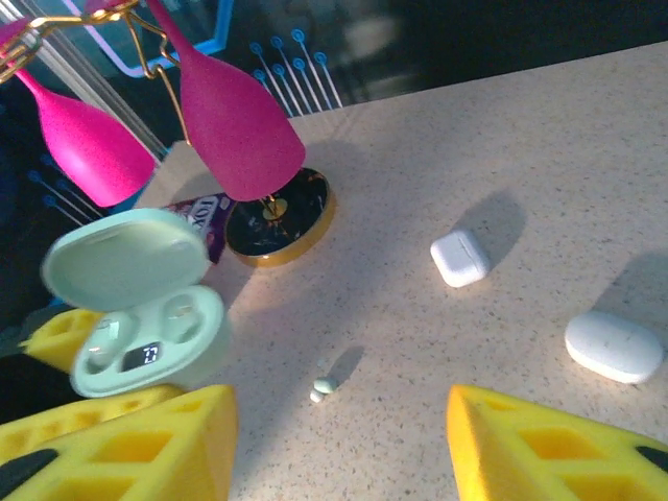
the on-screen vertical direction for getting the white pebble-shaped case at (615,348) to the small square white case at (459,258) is up
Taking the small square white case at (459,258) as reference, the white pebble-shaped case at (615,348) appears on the right side in the photo.
